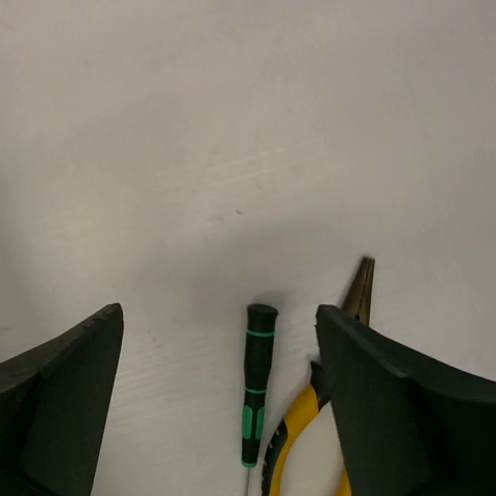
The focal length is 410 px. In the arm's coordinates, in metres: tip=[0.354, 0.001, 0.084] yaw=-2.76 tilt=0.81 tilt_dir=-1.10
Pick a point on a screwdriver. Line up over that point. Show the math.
Screwdriver: pixel (252, 389)
Where the gripper would land: (234, 286)
Gap right in the image ~ 0.010 m
Gap up in the image ~ -0.058 m
Image right, in the arm's axes = (cos(yaw), sin(yaw)) = (cos(-2.76), sin(-2.76)) = (-0.928, -0.372)
Image up, in the arm's axes = (-sin(yaw), cos(yaw)) = (0.372, -0.928)
Move = gap right * image right + gap up * image up = 0.010 * (-0.928, -0.372) + (-0.058) * (0.372, -0.928) = (-0.031, 0.050) m
New position = tip + move = (0.354, 0.001) + (-0.031, 0.050) = (0.323, 0.051) m
Distance to move = sqrt((-0.031)**2 + 0.050**2) = 0.059 m
Lined up before the move (within 0.02 m)? 0.059 >= 0.02, so no
